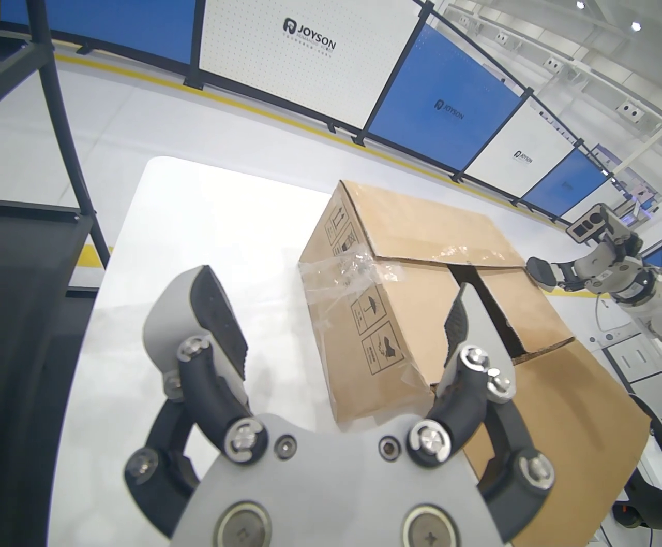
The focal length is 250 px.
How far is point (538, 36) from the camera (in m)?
3.269
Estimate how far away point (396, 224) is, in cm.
27.6
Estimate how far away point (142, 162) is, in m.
1.190
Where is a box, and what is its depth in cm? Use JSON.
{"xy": [385, 261], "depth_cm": 23.7}
